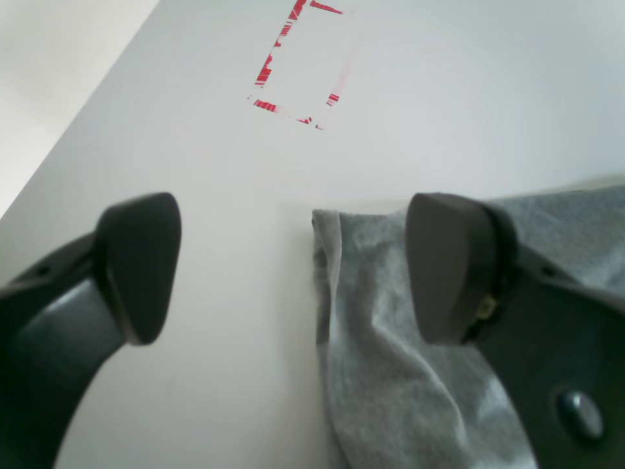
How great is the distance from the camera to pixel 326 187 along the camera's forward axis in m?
0.31

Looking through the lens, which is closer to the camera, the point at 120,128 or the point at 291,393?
the point at 291,393

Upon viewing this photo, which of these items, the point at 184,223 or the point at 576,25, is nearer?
the point at 184,223

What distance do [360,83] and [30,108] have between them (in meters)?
0.49

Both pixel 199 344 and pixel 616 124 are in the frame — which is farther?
pixel 616 124

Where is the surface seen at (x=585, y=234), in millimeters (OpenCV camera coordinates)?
(227, 0, 299)

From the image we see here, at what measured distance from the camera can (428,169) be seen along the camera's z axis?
1.070 feet

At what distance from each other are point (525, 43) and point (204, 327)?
0.43 m

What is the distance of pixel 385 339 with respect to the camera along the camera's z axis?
0.26 meters

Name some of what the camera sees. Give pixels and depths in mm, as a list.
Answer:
- T-shirt (373, 305): 268 mm

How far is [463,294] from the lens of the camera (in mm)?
76

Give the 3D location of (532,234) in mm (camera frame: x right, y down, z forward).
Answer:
(183, 0, 299)

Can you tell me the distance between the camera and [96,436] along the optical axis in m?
0.23

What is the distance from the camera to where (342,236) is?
0.29 m

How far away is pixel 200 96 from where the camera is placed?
342 mm

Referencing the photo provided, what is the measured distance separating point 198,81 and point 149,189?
0.13 meters

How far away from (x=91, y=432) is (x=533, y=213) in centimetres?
37.9

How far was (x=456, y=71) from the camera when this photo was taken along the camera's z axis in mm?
370
